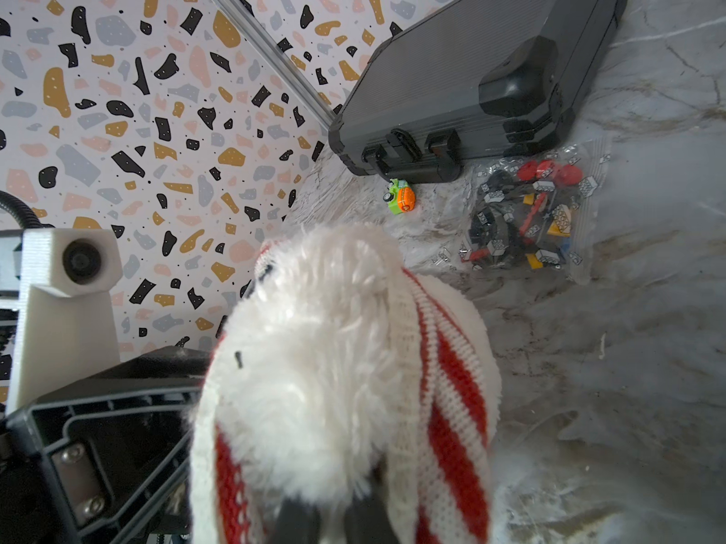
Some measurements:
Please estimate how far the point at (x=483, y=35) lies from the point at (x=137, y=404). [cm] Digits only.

43.1

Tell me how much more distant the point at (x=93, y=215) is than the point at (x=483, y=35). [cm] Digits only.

19.4

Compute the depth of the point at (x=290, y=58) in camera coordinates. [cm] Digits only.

72.2

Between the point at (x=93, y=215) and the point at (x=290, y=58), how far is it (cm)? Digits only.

54.6

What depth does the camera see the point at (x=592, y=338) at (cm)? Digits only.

24.3

